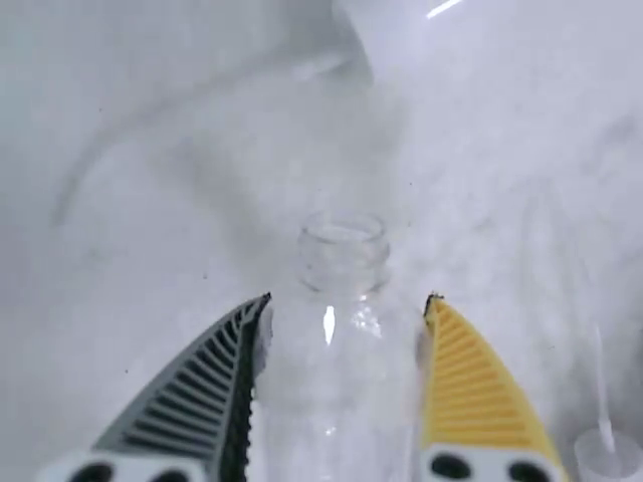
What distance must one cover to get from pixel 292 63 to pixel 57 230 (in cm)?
9.1

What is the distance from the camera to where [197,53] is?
0.440 ft

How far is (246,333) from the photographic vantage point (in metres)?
0.11

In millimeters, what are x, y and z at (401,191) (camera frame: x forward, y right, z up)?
(149, 26, 17)

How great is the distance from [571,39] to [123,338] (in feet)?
0.57

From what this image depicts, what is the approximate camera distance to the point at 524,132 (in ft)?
0.48

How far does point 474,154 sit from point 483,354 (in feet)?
0.23

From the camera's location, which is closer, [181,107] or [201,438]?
[201,438]

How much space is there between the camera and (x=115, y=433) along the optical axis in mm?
80

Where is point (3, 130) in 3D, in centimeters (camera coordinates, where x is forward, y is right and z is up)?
(13.6, -9.6, 3.4)

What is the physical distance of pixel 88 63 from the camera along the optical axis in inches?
5.23

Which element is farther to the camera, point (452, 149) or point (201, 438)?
point (452, 149)

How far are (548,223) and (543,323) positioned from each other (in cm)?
3.8

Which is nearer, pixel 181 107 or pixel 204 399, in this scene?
pixel 204 399

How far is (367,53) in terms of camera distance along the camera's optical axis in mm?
137

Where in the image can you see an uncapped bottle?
(344,246)

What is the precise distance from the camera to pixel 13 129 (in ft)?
0.45

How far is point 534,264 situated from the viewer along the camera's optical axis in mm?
159
